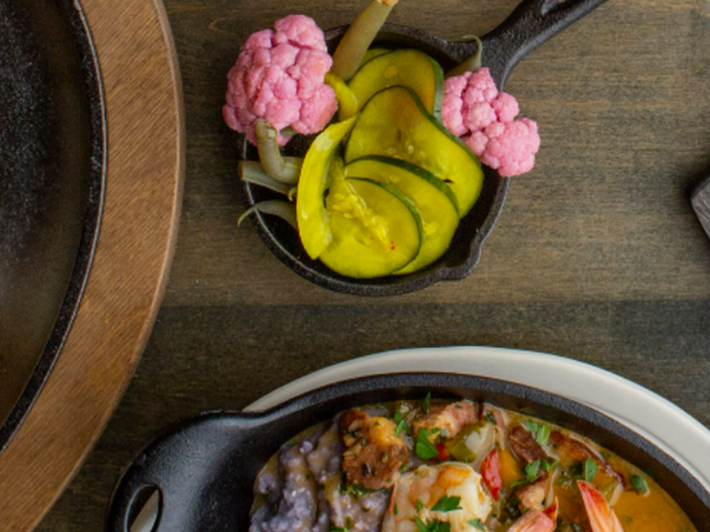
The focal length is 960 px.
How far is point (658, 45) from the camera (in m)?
0.359
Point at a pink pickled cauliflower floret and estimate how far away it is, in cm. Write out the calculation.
Position in the image: (282, 80)
Endpoints: (249, 141), (313, 21)
Apparent size = sqrt((313 - 249)^2 + (141 - 21)^2) = 136 px
True size: about 4.4 cm
Depth = focal length * true size / apparent size = 960 * 4.4 / 136 = 31.1 cm
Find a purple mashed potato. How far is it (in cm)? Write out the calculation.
Position in the image: (313, 494)
Endpoints: (257, 486), (388, 503)
Apparent size = sqrt((388 - 257)^2 + (503 - 486)^2) = 132 px
True size: about 4.4 cm
Depth = focal length * true size / apparent size = 960 * 4.4 / 132 = 32.0 cm
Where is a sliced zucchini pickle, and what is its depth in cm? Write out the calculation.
Position in the image: (415, 142)
Endpoints: (361, 110), (481, 185)
Apparent size = sqrt((481 - 361)^2 + (185 - 110)^2) = 142 px
True size: about 4.6 cm
Depth = focal length * true size / apparent size = 960 * 4.6 / 142 = 31.1 cm
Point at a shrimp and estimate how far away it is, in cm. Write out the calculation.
Position in the image: (429, 495)
Endpoints: (386, 512), (490, 497)
Apparent size = sqrt((490 - 386)^2 + (512 - 497)^2) = 105 px
True size: about 3.4 cm
Depth = focal length * true size / apparent size = 960 * 3.4 / 105 = 31.1 cm
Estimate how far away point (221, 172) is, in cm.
34.9
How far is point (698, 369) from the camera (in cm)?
35.6
